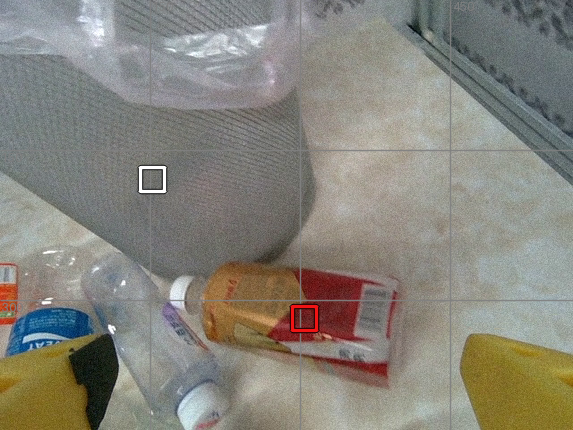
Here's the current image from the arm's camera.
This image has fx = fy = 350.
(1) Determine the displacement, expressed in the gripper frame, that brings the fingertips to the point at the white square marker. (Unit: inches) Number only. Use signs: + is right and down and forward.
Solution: (-3.2, 0.0, 5.3)
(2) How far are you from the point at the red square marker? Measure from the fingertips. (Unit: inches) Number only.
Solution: 5.3
